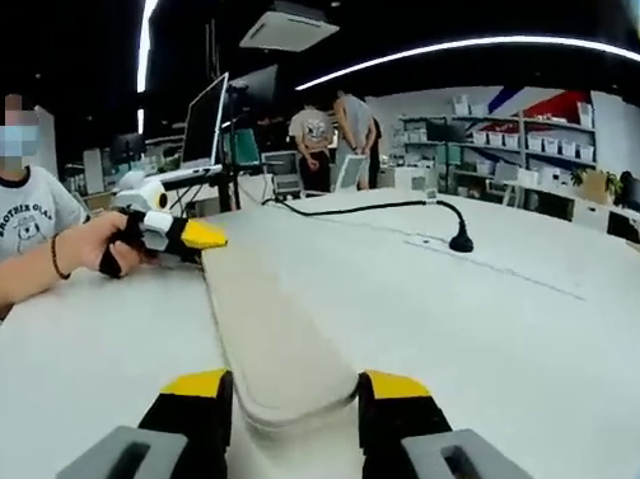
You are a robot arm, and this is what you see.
**What's the range from the camera to the surface at column 299, row 79 (centimeters)? Roughly is fine.**
The surface at column 299, row 79 is at a depth of 445 centimeters.

**how far away is the surface at column 346, row 314 from the camera in this shot
(in centimeters) Roughly is fine.**
The camera is separated from the surface at column 346, row 314 by 21 centimeters.

**Is the surface at column 321, row 168 nearer to the camera than the surface at column 242, row 455, or the other way round?**
Looking at the surface at column 242, row 455 and the surface at column 321, row 168, the camera sits closer to the surface at column 242, row 455.

**Tell me the distance between the camera and the surface at column 347, row 99. (in centimeters) Roughly is fine.**
The surface at column 347, row 99 lies at roughly 265 centimeters from the camera.

**How far into the scene is the surface at column 333, row 174, counting from the camera (centimeters)? Roughly is fine.**
The camera is separated from the surface at column 333, row 174 by 279 centimeters.

